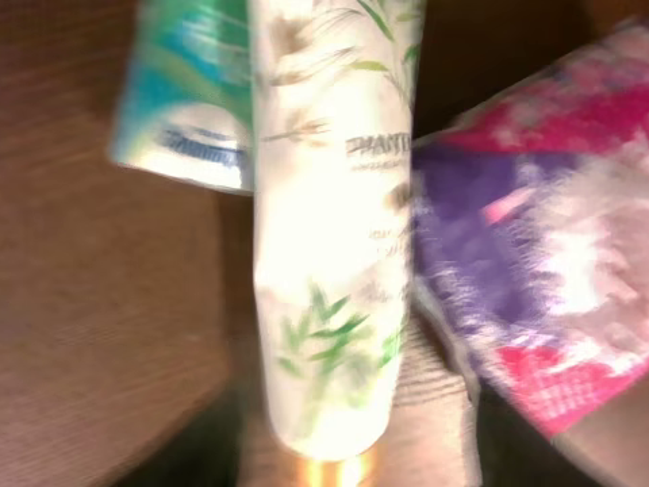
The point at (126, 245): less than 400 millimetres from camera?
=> Yes.
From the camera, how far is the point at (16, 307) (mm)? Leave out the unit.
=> 188
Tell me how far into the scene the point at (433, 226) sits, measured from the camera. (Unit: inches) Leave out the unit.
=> 6.0
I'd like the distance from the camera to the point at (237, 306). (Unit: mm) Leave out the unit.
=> 201
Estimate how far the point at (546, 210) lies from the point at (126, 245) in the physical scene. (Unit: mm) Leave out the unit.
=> 165
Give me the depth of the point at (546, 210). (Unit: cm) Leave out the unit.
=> 14.9
